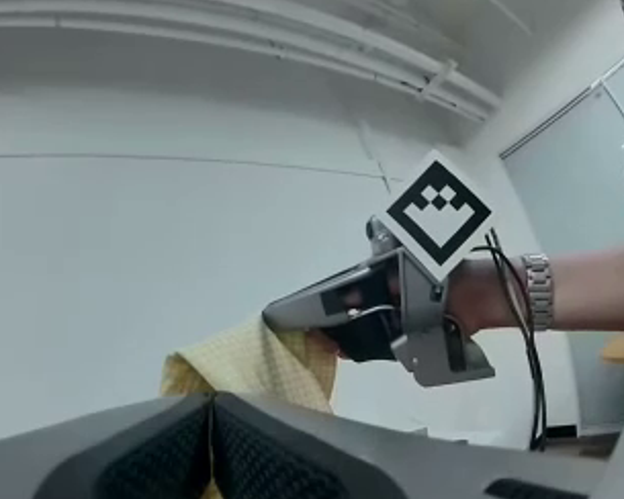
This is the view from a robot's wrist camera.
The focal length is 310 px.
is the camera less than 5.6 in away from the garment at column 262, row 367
no
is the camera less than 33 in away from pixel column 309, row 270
no
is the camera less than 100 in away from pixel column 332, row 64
yes
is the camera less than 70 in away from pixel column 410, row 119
no
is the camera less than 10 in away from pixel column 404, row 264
yes
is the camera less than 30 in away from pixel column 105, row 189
no
